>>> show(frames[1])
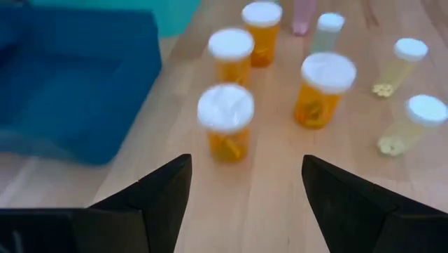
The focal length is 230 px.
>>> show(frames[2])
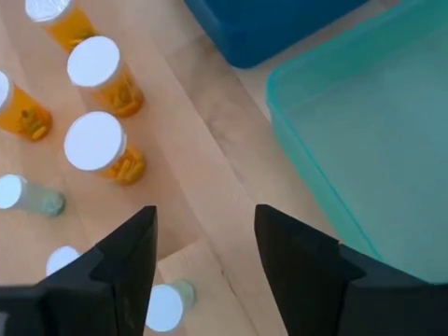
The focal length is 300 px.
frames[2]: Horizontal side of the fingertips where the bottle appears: left
